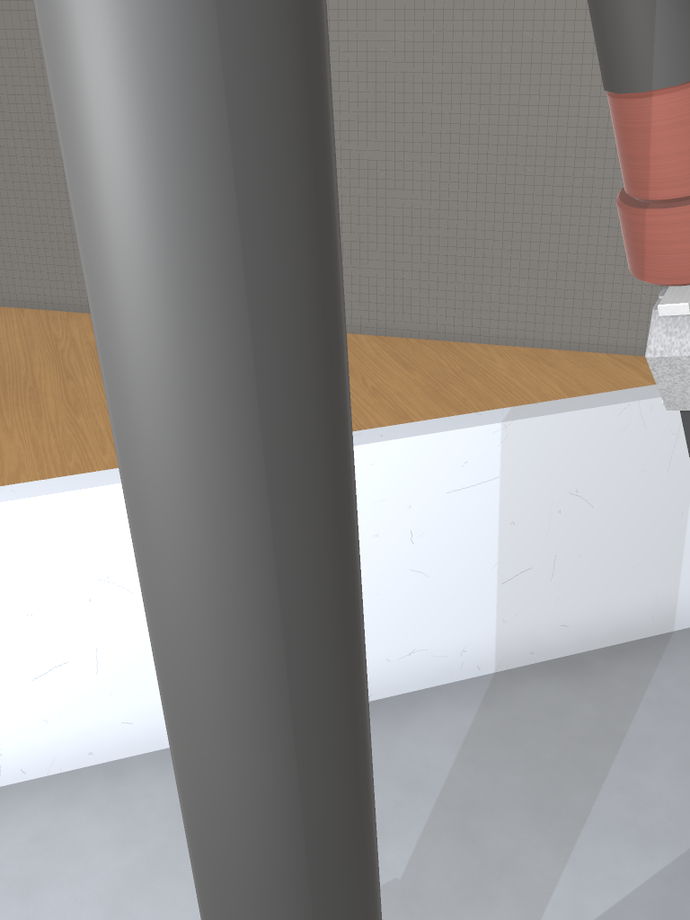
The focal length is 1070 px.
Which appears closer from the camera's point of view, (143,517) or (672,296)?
(143,517)

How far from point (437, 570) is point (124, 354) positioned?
0.492 m

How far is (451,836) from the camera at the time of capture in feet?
2.033

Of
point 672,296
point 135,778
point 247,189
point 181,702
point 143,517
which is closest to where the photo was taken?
point 247,189

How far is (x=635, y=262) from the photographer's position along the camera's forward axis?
50.1 centimetres

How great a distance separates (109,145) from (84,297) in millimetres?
3715

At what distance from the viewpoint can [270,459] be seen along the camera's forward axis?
24.0 cm

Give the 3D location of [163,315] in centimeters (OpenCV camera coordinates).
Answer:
(-3.8, -3.0, 22.2)

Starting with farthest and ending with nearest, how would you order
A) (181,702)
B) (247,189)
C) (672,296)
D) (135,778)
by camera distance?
(135,778), (672,296), (181,702), (247,189)

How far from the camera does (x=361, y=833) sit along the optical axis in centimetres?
31.5

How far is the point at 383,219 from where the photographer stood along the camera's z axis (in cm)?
336.3

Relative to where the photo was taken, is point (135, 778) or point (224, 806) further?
point (135, 778)

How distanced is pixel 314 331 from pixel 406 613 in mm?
494

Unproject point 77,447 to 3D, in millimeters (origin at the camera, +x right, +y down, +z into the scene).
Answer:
(-699, -32, 2793)

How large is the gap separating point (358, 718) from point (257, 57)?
0.579ft

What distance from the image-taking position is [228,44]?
19.8 cm

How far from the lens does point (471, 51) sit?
10.099 ft

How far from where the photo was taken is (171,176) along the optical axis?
20.7cm

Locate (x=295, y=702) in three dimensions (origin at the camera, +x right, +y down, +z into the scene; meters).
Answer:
(-0.013, 0.062, 0.274)

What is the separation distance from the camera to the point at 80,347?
348.6 centimetres

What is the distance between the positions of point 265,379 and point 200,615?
0.065 m
